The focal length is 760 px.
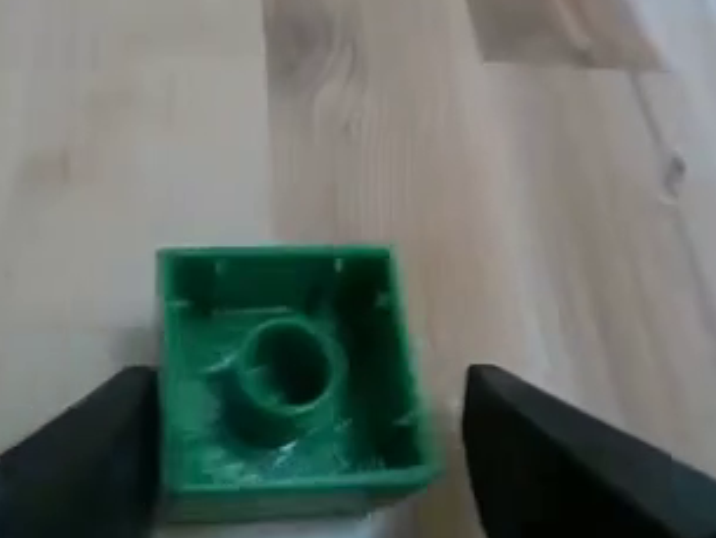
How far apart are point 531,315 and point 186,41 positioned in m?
0.082

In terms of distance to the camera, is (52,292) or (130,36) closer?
(52,292)

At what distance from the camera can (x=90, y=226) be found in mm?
122

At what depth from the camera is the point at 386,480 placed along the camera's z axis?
0.091 metres

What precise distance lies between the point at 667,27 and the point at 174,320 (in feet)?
0.438

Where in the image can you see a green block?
[289, 402]

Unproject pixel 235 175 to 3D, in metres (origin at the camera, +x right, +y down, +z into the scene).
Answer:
(-0.022, -0.017, 0.134)

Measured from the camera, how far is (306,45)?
0.498ft

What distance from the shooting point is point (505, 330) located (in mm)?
133

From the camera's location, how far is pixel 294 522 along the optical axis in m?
0.109

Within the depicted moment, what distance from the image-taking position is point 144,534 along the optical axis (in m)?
0.093

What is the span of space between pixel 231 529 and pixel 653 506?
0.191 feet

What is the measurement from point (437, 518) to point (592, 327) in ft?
0.145

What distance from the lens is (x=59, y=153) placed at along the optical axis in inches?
4.99

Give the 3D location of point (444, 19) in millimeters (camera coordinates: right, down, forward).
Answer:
(17, -52, 164)

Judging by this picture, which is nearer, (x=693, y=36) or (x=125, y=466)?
(x=125, y=466)

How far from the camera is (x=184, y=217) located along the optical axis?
12.7 centimetres

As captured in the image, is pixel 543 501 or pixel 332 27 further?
pixel 332 27
